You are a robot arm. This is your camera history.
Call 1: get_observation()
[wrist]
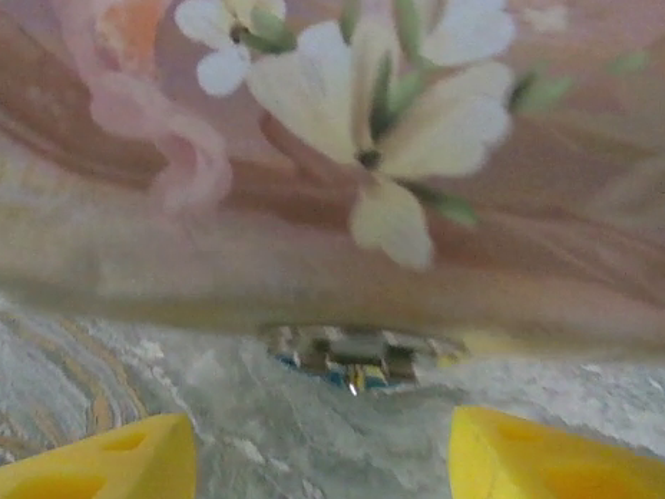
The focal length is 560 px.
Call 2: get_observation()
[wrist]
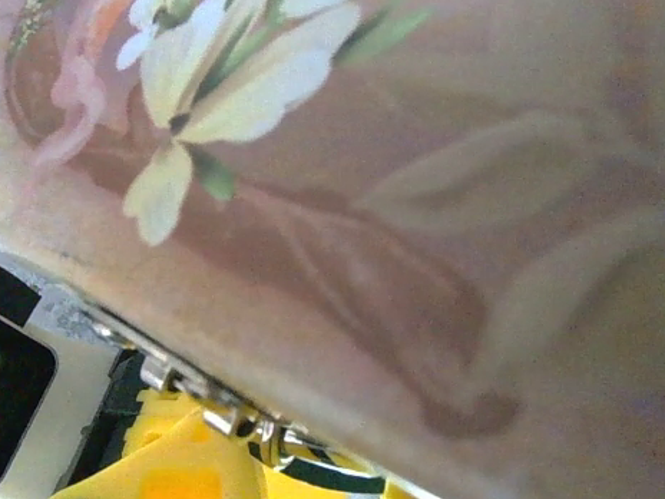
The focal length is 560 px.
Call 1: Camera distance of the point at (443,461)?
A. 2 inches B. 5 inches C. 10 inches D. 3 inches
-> B.
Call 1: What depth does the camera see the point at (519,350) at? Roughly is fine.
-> 2 inches
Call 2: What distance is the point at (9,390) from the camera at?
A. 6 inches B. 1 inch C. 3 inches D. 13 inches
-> A.
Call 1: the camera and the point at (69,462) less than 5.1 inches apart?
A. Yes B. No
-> A.
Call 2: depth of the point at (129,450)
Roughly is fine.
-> 6 inches
